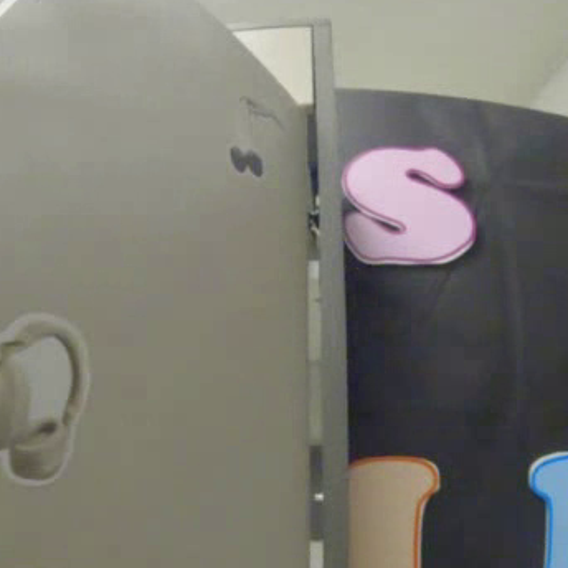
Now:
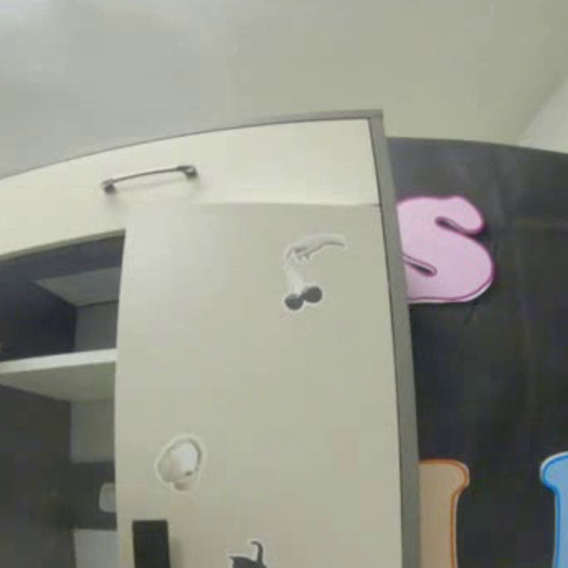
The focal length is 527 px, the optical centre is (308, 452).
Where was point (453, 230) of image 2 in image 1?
[427, 184]
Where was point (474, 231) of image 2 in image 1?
[453, 187]
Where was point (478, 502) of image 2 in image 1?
[451, 511]
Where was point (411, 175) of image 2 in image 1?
[383, 124]
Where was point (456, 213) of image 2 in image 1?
[431, 166]
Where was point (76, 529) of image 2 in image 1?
out of view
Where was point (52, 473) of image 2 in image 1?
out of view
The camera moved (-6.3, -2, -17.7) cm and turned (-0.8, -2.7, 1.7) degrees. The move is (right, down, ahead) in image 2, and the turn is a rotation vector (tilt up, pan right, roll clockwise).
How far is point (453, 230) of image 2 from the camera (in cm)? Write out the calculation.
Same point in image 1: (427, 184)
Lens distortion: too large to triangulate
Estimated depth ≈ 85.4 cm
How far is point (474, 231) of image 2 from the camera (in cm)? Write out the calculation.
Same point in image 1: (453, 187)
Lens distortion: too large to triangulate
Estimated depth ≈ 85.1 cm
